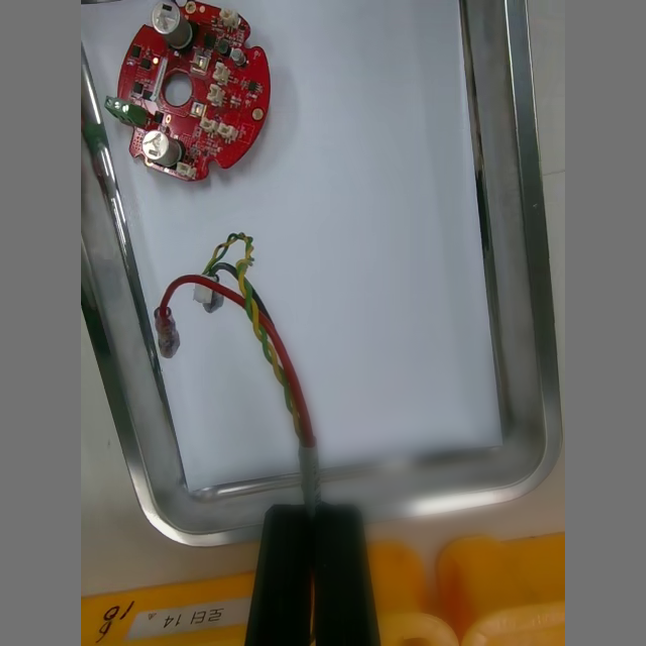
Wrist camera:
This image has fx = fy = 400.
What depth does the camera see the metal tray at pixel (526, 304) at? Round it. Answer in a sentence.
The picture puts the metal tray at pixel (526, 304) at a depth of 0.22 m.
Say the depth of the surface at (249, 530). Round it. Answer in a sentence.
From the viewpoint of this photo, the surface at (249, 530) is 0.25 m away.
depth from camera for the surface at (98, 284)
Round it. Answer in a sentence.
The camera sees the surface at (98, 284) at a depth of 0.22 m.
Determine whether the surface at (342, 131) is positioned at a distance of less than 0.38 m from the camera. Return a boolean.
True
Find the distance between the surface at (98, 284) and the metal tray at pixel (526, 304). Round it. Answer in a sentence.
The Euclidean distance from the surface at (98, 284) to the metal tray at pixel (526, 304) measures 0.24 m.
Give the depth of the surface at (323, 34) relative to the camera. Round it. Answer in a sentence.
From where the picture was taken, the surface at (323, 34) is about 0.22 m away.
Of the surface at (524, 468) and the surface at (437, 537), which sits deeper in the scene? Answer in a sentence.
Of the surface at (524, 468) and the surface at (437, 537), the one farther from the camera is the surface at (437, 537).
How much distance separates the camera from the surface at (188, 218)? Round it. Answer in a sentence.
Relative to the camera, the surface at (188, 218) sits at a depth of 0.24 m.
